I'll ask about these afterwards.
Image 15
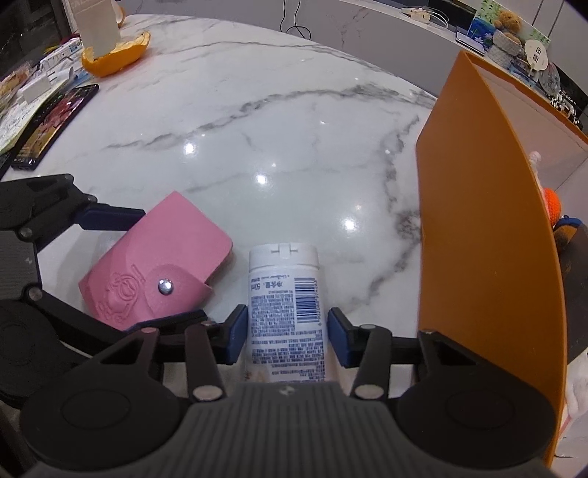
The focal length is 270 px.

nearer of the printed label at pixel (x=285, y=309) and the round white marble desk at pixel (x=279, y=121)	The printed label
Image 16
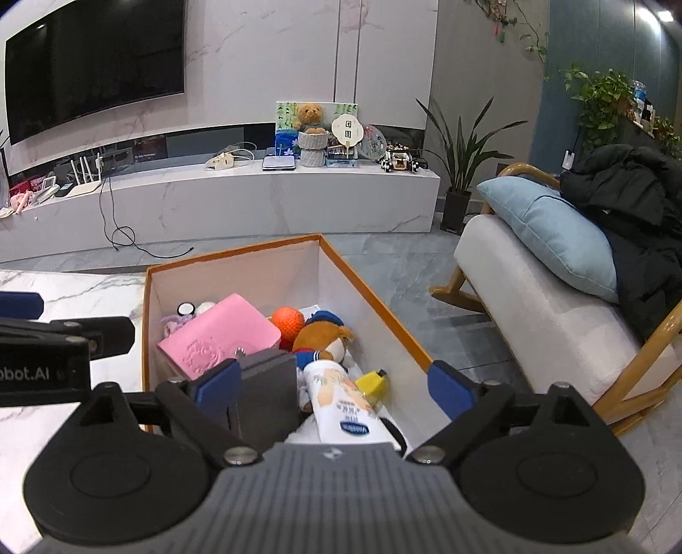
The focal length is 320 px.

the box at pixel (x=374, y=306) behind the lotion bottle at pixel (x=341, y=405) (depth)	8.1 centimetres
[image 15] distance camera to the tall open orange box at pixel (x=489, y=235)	10.9 centimetres
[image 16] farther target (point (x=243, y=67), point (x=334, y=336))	Point (x=243, y=67)
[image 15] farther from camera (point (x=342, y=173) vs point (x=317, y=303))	Point (x=342, y=173)
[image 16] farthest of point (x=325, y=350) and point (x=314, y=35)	Point (x=314, y=35)
